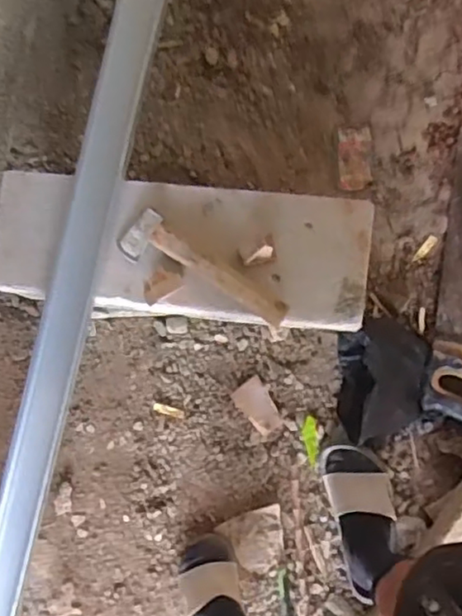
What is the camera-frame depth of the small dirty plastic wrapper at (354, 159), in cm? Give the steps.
Edges: (353, 127), (355, 191)
Actual span parallel to the image plane ~ 11.9 cm
Span in the image = sqrt((355 - 353)**2 + (191 - 127)**2) = 64 px
Focal length ~ 630 px
Distance = focal length * actual span / span in the image = 630 * 11.9 / 64 = 117.1 cm
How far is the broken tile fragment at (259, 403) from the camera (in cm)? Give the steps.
Edges: (241, 384), (281, 429)
Actual span parallel to the image plane ~ 11.2 cm
Span in the image = sqrt((281 - 241)**2 + (429 - 384)**2) = 60 px
Distance = focal length * actual span / span in the image = 630 * 11.2 / 60 = 117.6 cm
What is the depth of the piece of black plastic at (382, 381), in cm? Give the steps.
Edges: (374, 316), (374, 447)
Actual span parallel to the image plane ~ 22.5 cm
Span in the image = 447 - 316 = 131 px
Distance = focal length * actual span / span in the image = 630 * 22.5 / 131 = 108.2 cm
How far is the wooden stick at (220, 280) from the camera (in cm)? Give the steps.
Edges: (153, 230), (284, 318)
Actual span parallel to the image plane ~ 23.7 cm
Span in the image = sqrt((284 - 153)**2 + (318 - 230)**2) = 158 px
Distance = focal length * actual span / span in the image = 630 * 23.7 / 158 = 94.5 cm
